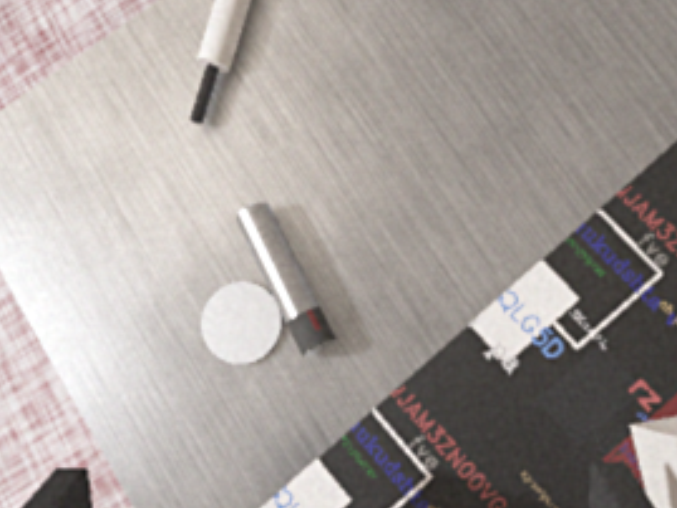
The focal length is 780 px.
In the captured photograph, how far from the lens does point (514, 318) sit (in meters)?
0.183

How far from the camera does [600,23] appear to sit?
219mm

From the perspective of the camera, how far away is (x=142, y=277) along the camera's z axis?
0.231 m

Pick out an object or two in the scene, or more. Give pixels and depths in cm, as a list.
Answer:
- coin (242, 323): 22.1 cm
- battery (285, 277): 21.2 cm
- plug (227, 18): 23.0 cm

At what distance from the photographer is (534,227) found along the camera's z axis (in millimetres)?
213

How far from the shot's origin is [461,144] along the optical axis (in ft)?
0.724

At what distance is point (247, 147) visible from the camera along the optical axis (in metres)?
0.232

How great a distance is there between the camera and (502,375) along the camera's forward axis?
0.181 meters
